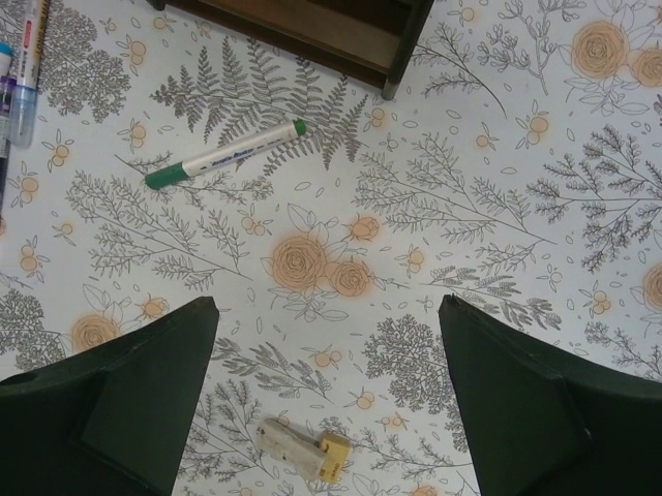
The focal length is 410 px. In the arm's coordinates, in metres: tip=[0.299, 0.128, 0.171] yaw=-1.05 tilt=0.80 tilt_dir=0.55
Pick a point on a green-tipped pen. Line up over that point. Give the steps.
Green-tipped pen: pixel (222, 155)
Where the gripper would land: (337, 263)
Gap right in the picture ≈ -0.081 m
Gap up in the picture ≈ 0.079 m
Picture right, in the arm's axes = (cos(yaw), sin(yaw)) = (cos(-1.05), sin(-1.05)) = (0.498, -0.867)
Picture up, in the arm's axes = (-sin(yaw), cos(yaw)) = (0.867, 0.498)
Move = gap right × picture right + gap up × picture up = -0.081 × (0.498, -0.867) + 0.079 × (0.867, 0.498) = (0.028, 0.110) m
Goal = tip + move = (0.299, 0.128) + (0.028, 0.110) = (0.327, 0.238) m
Length of the move = √(0.028² + 0.110²) = 0.114 m
Lined up before moving (within 0.02 m)? 0.114 ≥ 0.02, so no
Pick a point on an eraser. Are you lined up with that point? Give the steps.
Eraser: pixel (305, 450)
Where the gripper would land: (337, 263)
Gap right in the picture ≈ -0.023 m
Gap up in the picture ≈ -0.138 m
Picture right, in the arm's axes = (cos(yaw), sin(yaw)) = (cos(-1.05), sin(-1.05)) = (0.498, -0.867)
Picture up, in the arm's axes = (-sin(yaw), cos(yaw)) = (0.867, 0.498)
Move = gap right × picture right + gap up × picture up = -0.023 × (0.498, -0.867) + (-0.138) × (0.867, 0.498) = (-0.131, -0.049) m
Goal = tip + move = (0.299, 0.128) + (-0.131, -0.049) = (0.168, 0.079) m
Length of the move = √((-0.131)² + (-0.049)²) = 0.140 m
Lined up (within 0.02 m)? 0.140 ≥ 0.02, so no
